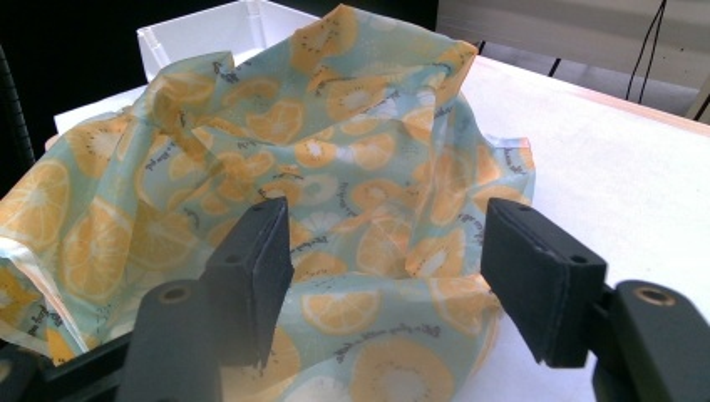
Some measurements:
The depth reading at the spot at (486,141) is 9.7 inches.
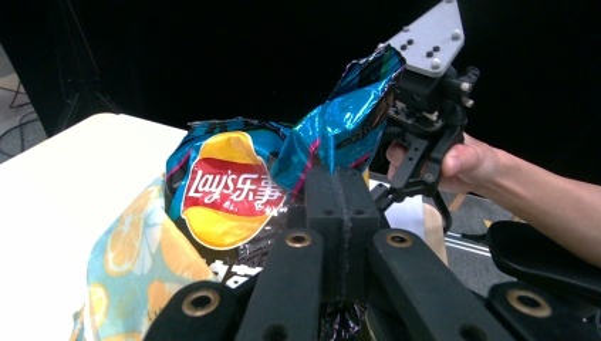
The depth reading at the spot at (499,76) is 42.4 inches.
